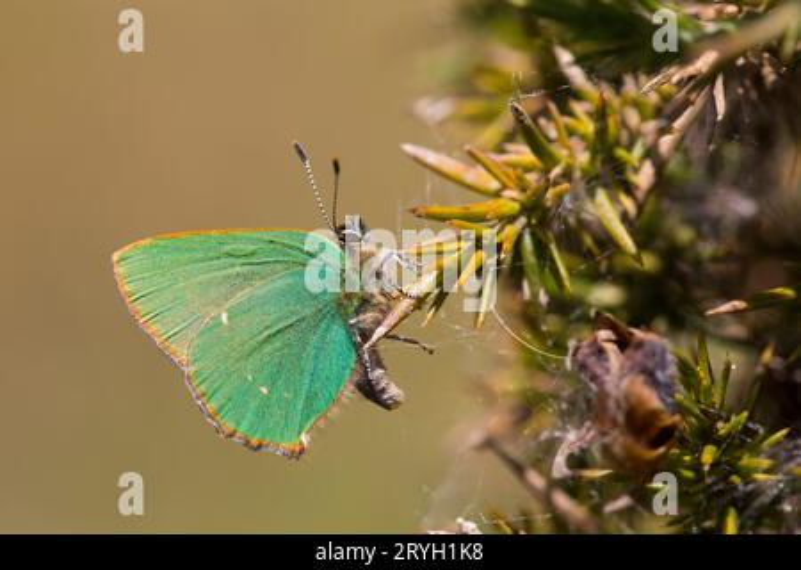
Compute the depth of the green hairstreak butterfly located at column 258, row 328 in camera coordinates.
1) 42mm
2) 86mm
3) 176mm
2
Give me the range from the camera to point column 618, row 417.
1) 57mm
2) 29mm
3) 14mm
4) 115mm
1
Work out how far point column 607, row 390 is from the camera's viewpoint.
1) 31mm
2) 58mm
2
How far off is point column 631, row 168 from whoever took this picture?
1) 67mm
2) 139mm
1
